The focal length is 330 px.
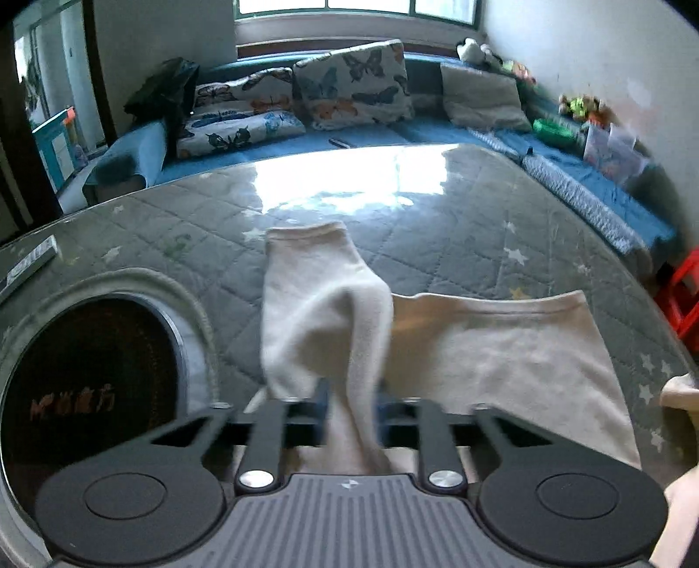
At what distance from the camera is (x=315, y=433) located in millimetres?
95

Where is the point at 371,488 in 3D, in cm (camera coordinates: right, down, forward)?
(0.4, 3.7, 6.1)

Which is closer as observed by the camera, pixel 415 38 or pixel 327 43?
pixel 327 43

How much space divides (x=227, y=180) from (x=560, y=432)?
465 mm

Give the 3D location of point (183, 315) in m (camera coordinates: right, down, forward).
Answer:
(-0.144, 0.005, 0.254)

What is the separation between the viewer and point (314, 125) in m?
1.403

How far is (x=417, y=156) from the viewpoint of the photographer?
0.462 metres

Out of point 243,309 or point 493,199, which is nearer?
point 243,309

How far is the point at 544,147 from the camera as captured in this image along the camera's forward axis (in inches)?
56.92

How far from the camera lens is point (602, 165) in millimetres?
1305

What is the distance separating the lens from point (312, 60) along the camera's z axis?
4.175 ft

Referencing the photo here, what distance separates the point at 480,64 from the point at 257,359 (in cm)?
229.7

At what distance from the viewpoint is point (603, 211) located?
1.067 meters

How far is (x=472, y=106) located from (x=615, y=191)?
965mm

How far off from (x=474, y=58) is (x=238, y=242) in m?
2.181

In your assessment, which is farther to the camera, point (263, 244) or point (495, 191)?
point (495, 191)

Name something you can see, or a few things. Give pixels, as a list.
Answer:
- flat box (31, 262)

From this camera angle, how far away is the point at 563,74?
4.759ft
